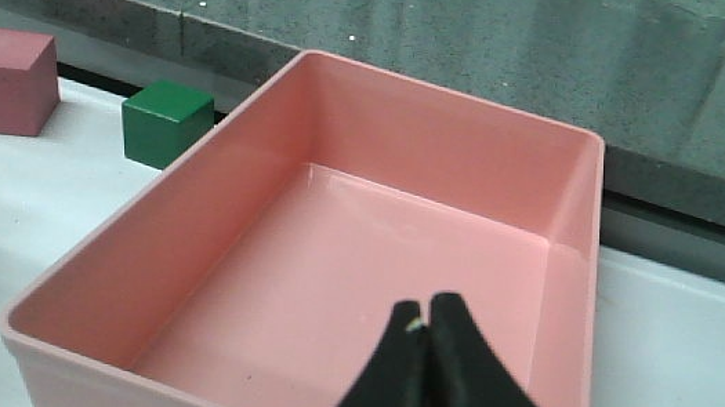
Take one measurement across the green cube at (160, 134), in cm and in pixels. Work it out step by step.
Actual size ≈ 6.6 cm
Edge pixels: (151, 165), (177, 84)
Size in pixels = sqrt((177 - 151)^2 + (165 - 84)^2) = 85 px
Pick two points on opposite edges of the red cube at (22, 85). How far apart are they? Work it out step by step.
Actual size ≈ 8.0 cm
Edge pixels: (22, 32), (22, 134)
Size in pixels = 134 - 32 = 102 px
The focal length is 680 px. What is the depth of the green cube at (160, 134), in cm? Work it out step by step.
Distance = focal length * actual size / size in pixels = 680 * 6.6 / 85 = 52.8 cm
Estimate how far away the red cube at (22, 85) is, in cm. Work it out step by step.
Distance = focal length * actual size / size in pixels = 680 * 8.0 / 102 = 53.3 cm
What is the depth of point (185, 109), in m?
0.515
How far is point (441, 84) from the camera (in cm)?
54.0
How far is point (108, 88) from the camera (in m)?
0.605
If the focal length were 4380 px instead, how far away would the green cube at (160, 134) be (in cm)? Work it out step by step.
Distance = focal length * actual size / size in pixels = 4380 * 6.6 / 85 = 340.1 cm
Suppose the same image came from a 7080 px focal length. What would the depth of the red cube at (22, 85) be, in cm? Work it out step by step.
Distance = focal length * actual size / size in pixels = 7080 * 8.0 / 102 = 555.3 cm
